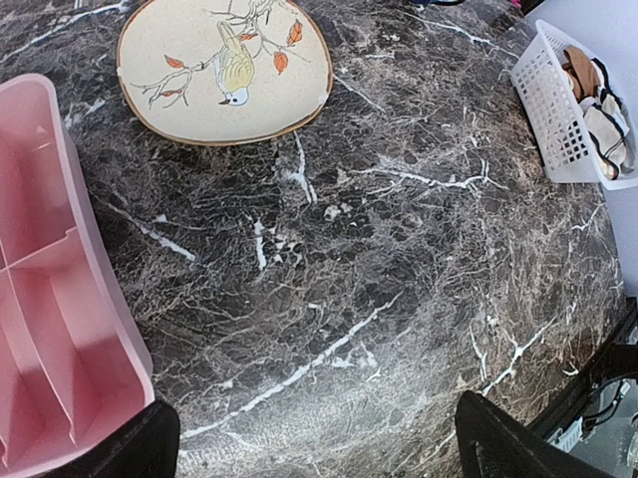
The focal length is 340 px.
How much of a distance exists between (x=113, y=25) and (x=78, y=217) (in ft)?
0.784

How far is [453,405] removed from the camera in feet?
1.013

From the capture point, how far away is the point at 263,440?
24.6cm

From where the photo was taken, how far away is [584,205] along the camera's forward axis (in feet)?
1.526

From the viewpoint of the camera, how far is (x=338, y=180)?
30.6cm

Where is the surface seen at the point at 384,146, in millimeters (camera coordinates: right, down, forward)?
(74, -94, 330)

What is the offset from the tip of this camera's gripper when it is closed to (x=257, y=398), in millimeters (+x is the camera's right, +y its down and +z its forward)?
(-44, 72, 159)

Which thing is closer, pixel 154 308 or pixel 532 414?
pixel 154 308

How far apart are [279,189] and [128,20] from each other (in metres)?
0.217

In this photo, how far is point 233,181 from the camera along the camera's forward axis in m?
0.275

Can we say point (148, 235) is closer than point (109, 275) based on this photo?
No

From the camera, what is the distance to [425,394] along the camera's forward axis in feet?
0.985

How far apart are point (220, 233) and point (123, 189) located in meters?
0.089

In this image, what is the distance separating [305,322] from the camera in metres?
0.275

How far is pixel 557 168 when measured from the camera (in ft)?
1.293

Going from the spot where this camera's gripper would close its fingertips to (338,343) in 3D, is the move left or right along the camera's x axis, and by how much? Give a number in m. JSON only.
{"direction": "right", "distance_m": 0.021}

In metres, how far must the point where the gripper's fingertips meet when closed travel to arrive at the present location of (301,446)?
0.203

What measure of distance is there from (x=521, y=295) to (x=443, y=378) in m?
0.158

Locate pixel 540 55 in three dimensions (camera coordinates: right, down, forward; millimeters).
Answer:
(330, -265, 362)

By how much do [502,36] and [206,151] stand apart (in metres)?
0.563

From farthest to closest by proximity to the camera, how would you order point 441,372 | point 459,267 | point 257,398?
point 459,267 > point 441,372 > point 257,398

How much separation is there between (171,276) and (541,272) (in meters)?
0.442

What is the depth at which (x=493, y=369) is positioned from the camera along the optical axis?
0.334m

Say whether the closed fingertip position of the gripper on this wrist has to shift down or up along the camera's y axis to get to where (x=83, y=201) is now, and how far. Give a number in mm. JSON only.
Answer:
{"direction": "up", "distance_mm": 78}

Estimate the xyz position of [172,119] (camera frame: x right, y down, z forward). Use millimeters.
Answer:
(-110, -97, 248)

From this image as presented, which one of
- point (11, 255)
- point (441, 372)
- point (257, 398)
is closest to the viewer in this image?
point (11, 255)

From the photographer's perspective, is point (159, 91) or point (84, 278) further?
point (159, 91)
